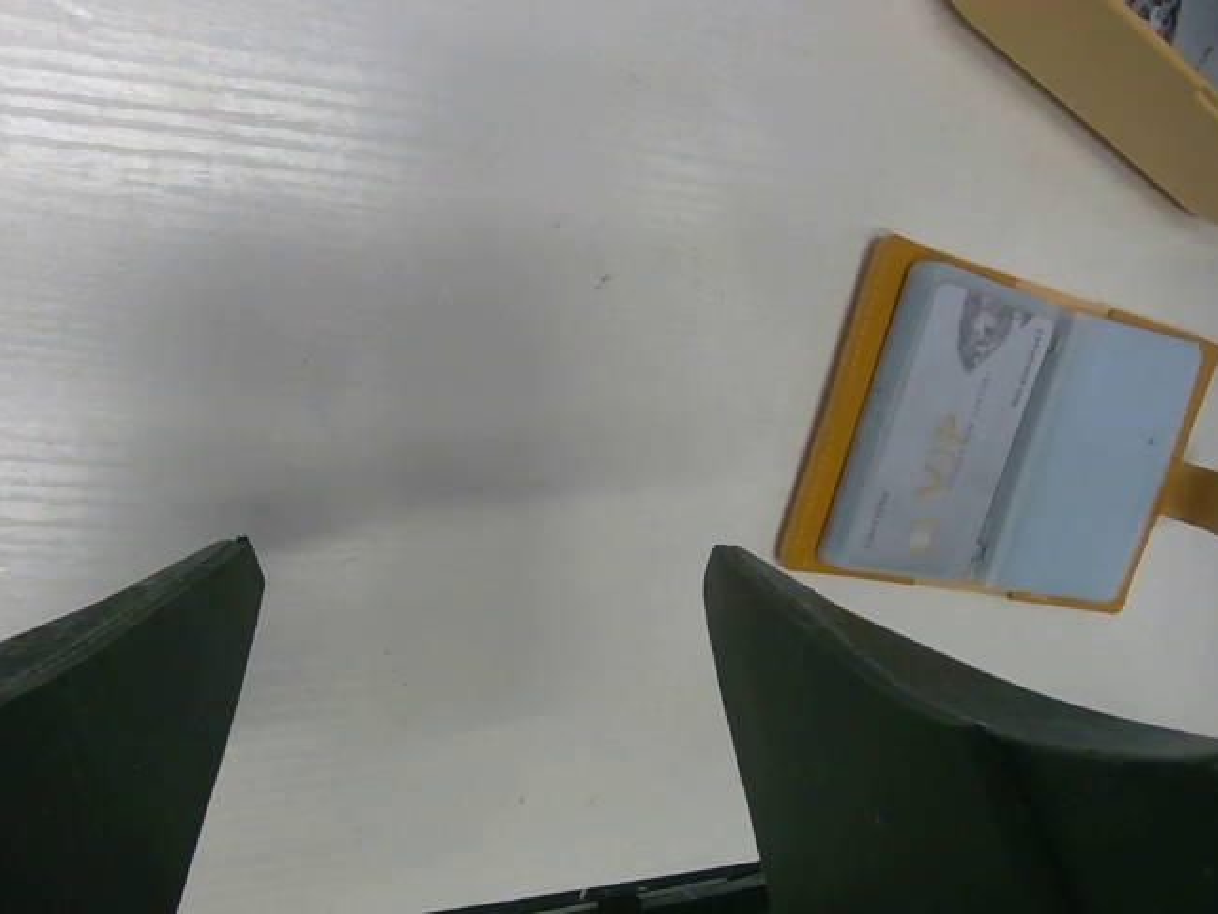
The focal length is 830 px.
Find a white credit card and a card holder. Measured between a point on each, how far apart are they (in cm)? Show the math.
White credit card: pixel (916, 505), depth ≈ 25.8 cm
Card holder: pixel (994, 475), depth ≈ 26.6 cm
Difference in the image plane ≈ 3.1 cm
Depth difference = 26.6 - 25.8 = 0.8 cm
Straight-line distance = sqrt(difference in the image plane^2 + depth difference^2) = sqrt(3.1^2 + 0.8^2) = 3.2 cm
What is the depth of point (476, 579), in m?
0.23
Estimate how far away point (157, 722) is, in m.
0.11
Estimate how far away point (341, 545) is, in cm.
21.6
